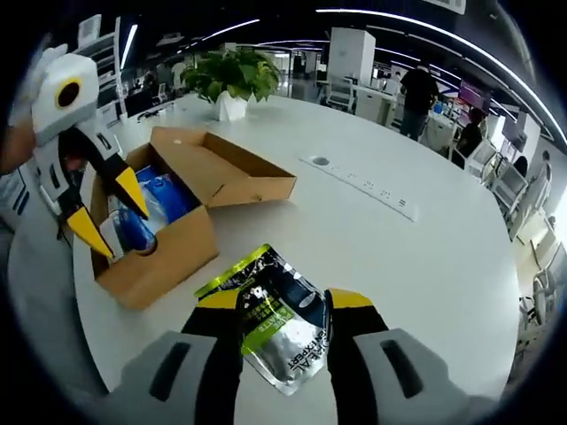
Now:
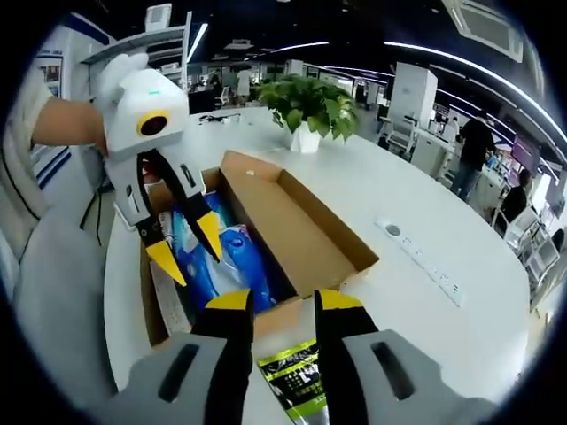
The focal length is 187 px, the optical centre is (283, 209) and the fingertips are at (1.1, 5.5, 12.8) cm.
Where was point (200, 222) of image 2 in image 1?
[119, 179]
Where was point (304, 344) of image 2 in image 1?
[236, 267]
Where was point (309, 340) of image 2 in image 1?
[241, 261]
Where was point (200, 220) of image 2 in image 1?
[119, 177]
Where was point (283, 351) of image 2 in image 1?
[218, 278]
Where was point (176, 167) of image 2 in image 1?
[93, 138]
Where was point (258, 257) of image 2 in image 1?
[176, 191]
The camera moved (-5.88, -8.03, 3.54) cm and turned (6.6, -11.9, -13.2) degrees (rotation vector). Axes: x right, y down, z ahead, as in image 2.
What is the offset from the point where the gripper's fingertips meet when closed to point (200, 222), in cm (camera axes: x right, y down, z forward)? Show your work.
Match in image 1: (119, 179)
Lens distortion: too large to triangulate
Estimated depth ~ 16.1 cm
Right of the camera ~ -7.7 cm
Down from the camera ~ 1.2 cm
From the fingertips = (right, down, depth) - fingertips = (-7.7, 1.2, 16.1) - (1.1, 5.5, 12.8) = (-8.8, -4.3, 3.3) cm
Between the fingers? no
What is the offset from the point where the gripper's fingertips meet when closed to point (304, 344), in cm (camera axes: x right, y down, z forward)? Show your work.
Match in image 1: (236, 267)
Lens distortion: too large to triangulate
Estimated depth ~ 18.6 cm
Right of the camera ~ 2.6 cm
Down from the camera ~ 16.8 cm
From the fingertips = (right, down, depth) - fingertips = (2.6, 16.8, 18.6) - (1.1, 5.5, 12.8) = (1.5, 11.3, 5.8) cm
Between the fingers? no
